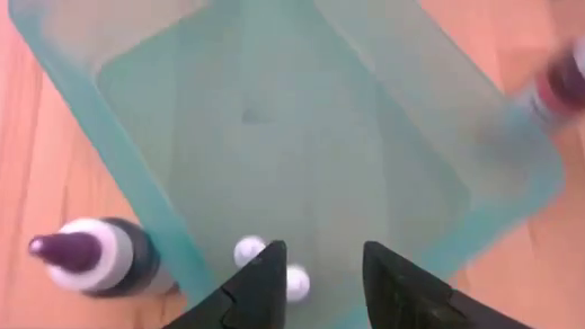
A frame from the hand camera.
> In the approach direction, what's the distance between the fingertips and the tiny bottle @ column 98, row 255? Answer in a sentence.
Ignoring sideways offset, the tiny bottle @ column 98, row 255 is ahead of the fingertips along the approach axis by 23 millimetres.
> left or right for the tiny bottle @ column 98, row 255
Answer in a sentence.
The tiny bottle @ column 98, row 255 is positioned to the gripper's left.
